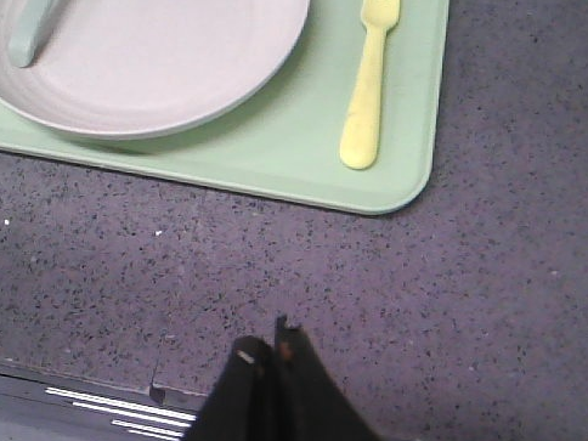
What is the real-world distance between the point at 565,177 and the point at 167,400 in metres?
0.26

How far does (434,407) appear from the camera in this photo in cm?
30.2

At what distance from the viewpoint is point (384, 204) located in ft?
1.13

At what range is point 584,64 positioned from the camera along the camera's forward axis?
0.39 meters

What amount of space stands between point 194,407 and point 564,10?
1.146ft

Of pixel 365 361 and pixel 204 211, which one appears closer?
pixel 365 361

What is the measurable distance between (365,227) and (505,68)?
0.483ft

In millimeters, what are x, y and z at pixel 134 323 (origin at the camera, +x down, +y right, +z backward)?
(55, -85, -316)

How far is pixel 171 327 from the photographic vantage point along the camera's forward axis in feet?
1.04

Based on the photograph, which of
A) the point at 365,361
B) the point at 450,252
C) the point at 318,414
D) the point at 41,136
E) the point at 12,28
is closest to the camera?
the point at 318,414

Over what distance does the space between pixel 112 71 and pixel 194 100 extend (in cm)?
5.9

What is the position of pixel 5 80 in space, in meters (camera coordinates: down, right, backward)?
(-0.086, -0.178, -0.361)

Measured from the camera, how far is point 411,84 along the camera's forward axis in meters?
0.38

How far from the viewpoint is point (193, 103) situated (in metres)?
0.37

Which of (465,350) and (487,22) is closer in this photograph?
(465,350)

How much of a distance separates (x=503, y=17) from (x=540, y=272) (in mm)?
181

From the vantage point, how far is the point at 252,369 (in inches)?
3.79

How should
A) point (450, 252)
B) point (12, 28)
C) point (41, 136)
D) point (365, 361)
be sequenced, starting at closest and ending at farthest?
point (365, 361) → point (450, 252) → point (41, 136) → point (12, 28)

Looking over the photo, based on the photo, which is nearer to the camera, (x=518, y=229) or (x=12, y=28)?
(x=518, y=229)

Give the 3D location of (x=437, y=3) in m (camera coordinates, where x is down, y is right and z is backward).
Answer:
(-0.147, 0.097, -0.412)

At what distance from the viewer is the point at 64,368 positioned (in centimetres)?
30.6

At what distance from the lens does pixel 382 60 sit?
0.39 meters

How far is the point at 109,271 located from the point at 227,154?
9.7 centimetres
